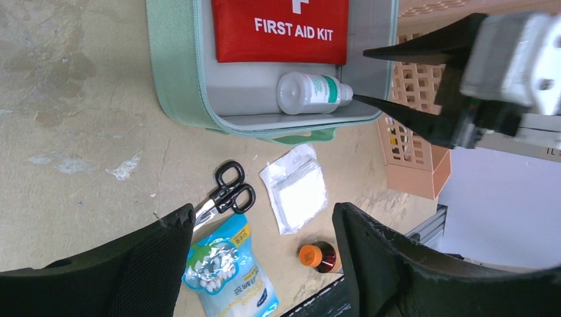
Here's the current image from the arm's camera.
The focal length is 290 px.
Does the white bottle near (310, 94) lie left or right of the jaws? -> right
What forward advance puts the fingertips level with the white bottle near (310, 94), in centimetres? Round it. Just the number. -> 17
